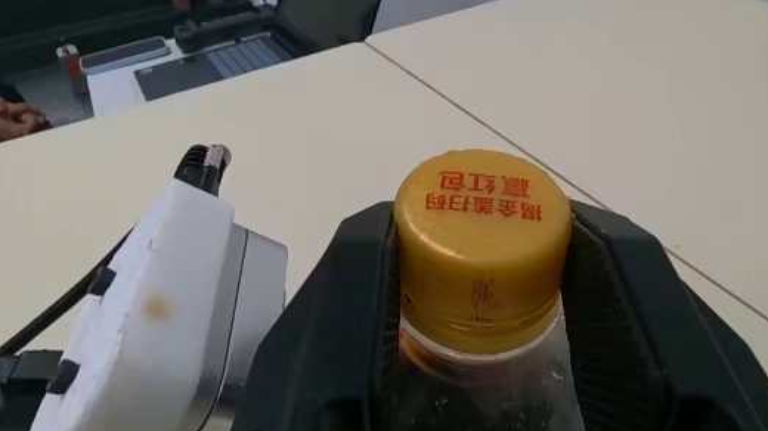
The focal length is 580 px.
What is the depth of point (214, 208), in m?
0.113
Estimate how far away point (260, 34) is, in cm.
105.2
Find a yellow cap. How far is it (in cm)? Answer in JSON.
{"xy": [480, 216], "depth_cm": 8.6}
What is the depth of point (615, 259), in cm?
7.5
